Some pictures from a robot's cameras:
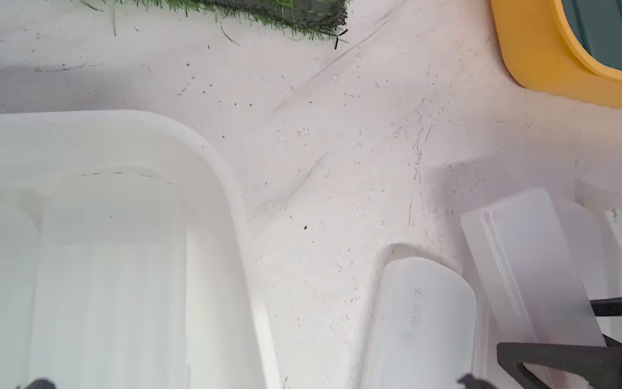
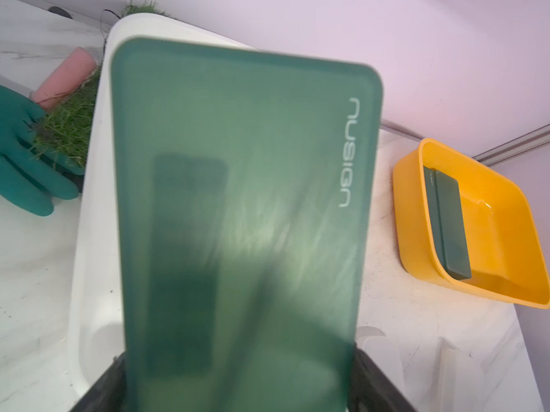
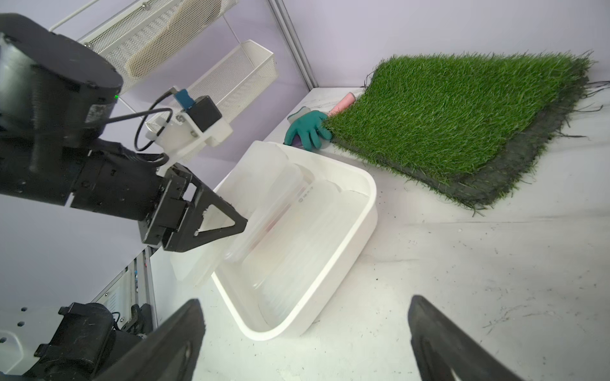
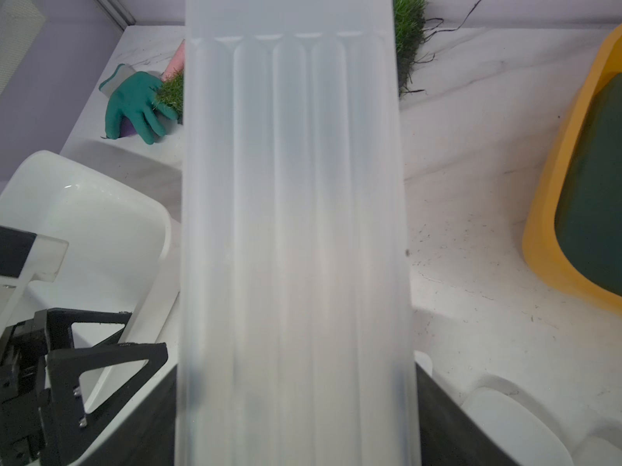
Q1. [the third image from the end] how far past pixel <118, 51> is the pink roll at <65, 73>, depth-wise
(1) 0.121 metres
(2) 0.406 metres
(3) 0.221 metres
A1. (3) 0.221 metres

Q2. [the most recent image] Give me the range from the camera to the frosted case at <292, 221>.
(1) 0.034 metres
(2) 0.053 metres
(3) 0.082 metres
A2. (3) 0.082 metres

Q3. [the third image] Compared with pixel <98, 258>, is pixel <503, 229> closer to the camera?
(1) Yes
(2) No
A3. (1) Yes

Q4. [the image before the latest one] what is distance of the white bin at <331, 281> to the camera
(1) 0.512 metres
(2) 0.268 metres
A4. (2) 0.268 metres

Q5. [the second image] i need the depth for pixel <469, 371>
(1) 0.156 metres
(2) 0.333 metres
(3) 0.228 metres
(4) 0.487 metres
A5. (4) 0.487 metres

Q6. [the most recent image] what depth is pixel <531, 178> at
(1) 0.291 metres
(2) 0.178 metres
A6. (1) 0.291 metres

